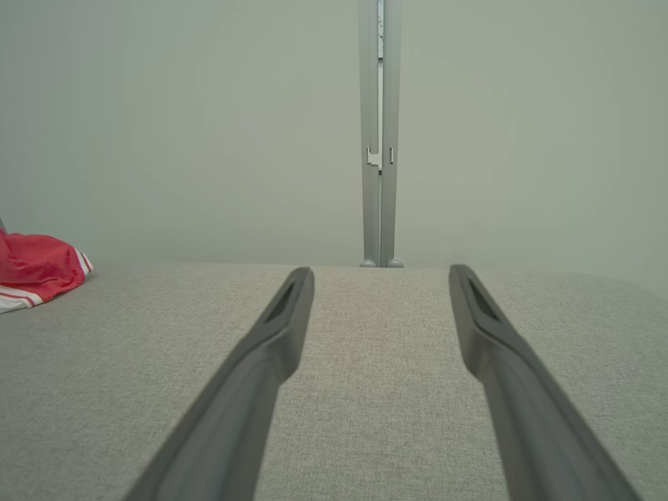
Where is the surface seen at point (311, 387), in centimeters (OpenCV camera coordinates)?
(-1.8, 11.5, 29.0)

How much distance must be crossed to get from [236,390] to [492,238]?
792 millimetres

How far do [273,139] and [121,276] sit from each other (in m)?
0.402

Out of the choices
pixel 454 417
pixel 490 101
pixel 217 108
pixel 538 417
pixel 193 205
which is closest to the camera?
pixel 538 417

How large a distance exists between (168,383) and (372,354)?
0.585 feet

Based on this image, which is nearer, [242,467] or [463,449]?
[242,467]

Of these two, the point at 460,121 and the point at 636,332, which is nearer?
the point at 636,332

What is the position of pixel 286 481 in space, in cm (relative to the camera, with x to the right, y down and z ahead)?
(-3.0, 15.0, 22.4)

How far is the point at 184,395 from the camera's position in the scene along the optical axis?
29.3cm

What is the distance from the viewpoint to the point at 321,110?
28.03 inches

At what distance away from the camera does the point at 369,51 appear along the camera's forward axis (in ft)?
2.145

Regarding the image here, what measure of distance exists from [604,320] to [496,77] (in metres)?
0.502

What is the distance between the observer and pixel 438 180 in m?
0.733

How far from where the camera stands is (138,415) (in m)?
0.278

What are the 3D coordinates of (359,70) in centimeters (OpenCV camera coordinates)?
(5.1, -35.5, 67.0)

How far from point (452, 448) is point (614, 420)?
13.3 centimetres

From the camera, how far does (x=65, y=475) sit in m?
0.240

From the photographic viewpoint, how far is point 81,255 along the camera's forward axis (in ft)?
1.667

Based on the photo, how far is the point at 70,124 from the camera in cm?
81.6

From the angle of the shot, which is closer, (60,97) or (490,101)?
(490,101)

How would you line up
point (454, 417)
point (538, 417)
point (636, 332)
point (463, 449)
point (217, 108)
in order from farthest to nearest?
point (217, 108) > point (636, 332) > point (454, 417) > point (463, 449) > point (538, 417)

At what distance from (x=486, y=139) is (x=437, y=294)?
0.430 metres

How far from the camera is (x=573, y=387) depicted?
0.271 metres
